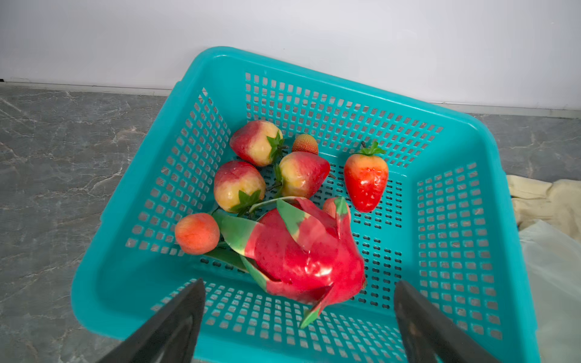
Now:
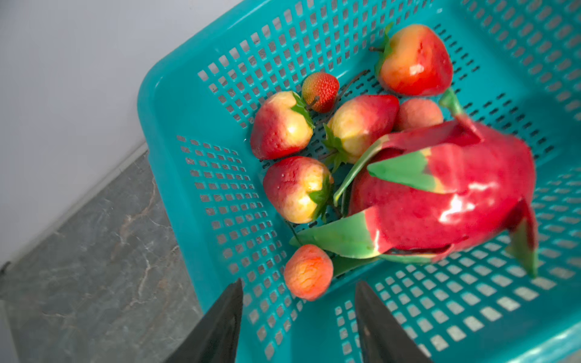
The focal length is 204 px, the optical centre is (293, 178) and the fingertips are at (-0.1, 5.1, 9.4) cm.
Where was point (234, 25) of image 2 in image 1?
[285, 72]
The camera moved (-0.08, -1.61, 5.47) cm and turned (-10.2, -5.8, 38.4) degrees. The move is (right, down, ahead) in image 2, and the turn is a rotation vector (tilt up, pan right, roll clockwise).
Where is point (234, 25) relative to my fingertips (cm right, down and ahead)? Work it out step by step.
In image 1: (285, 72)
Lens distortion: small, but non-square pixels can throw off triangulation
Depth ≈ 16.0 cm
Right of the camera ≈ -4.6 cm
Down from the camera ≈ -11.2 cm
Offset = (right, down, depth) − fingertips = (-4.6, -11.2, 16.0) − (-0.1, 5.1, 9.4) = (-4.5, -16.3, 6.6) cm
Would the fingertips close on that exact spot? no
